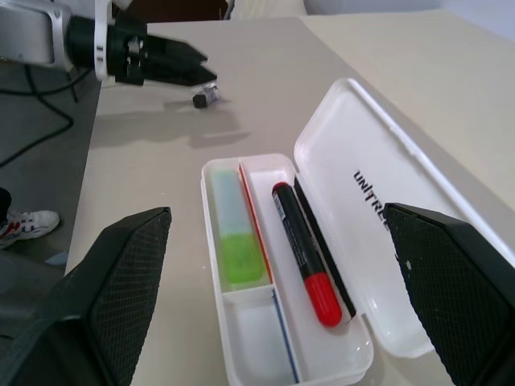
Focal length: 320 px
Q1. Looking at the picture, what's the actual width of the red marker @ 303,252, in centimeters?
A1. 1.6 centimeters

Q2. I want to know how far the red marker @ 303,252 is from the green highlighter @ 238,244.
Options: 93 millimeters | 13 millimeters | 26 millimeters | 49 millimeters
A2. 49 millimeters

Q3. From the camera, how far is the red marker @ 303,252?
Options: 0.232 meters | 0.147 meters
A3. 0.232 meters

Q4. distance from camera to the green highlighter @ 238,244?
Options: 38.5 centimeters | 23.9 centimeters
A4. 23.9 centimeters

